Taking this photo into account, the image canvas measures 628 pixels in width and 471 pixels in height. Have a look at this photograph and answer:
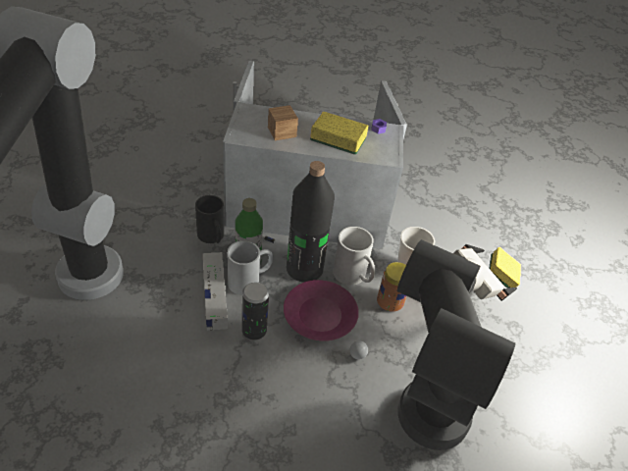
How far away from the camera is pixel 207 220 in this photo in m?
1.395

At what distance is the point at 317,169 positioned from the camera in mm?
1195

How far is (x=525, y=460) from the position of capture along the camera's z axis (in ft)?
3.740

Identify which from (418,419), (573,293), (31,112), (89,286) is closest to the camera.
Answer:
(31,112)

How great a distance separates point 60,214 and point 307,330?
548 mm

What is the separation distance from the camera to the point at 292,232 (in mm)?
1304

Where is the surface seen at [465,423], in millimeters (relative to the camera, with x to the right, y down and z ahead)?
(266, 329, 1058)

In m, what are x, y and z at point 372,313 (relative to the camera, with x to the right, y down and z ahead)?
(0.131, 0.174, 1.349)

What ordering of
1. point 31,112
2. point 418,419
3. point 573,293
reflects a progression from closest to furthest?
point 31,112, point 418,419, point 573,293

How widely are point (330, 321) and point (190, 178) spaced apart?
22.70 inches

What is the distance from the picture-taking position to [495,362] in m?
0.840

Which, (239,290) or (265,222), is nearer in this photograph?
(239,290)

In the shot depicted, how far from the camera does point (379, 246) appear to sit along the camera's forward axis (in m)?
1.486

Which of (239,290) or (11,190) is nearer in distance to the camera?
(239,290)

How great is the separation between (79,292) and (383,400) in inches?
26.44

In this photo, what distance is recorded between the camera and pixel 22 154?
5.288 ft

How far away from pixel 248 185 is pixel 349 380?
494 millimetres

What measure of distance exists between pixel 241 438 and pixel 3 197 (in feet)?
2.866

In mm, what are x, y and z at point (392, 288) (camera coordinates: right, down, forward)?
(168, 115, 1298)

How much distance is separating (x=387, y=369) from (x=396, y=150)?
18.84 inches

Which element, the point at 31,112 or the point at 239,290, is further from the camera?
the point at 239,290

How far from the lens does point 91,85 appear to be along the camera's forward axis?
1863 millimetres

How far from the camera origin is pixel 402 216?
1.581 meters
